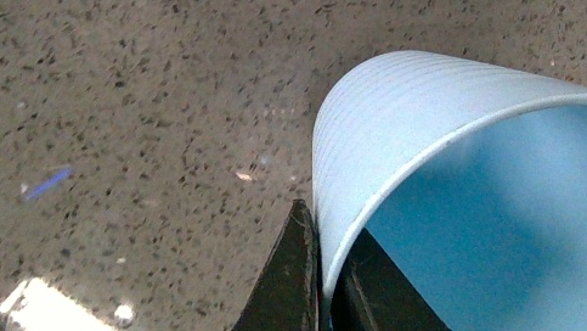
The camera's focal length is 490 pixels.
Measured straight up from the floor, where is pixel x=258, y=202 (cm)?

0.0

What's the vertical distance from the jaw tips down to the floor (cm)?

6.0

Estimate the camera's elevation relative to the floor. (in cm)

15.2

